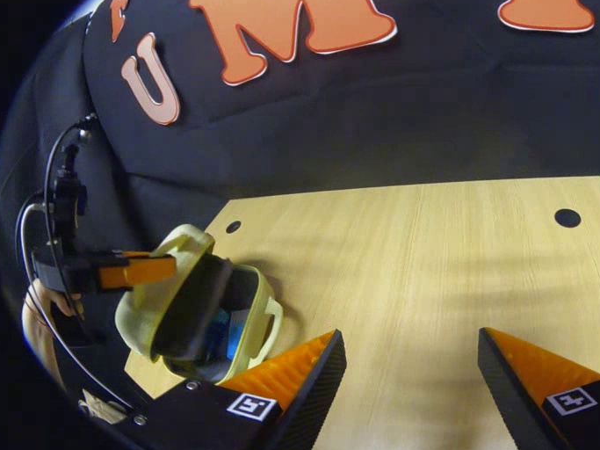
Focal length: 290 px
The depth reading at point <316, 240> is 64.6cm.
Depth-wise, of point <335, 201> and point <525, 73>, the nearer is point <525, 73>.
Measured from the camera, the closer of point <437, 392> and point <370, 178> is point <437, 392>.
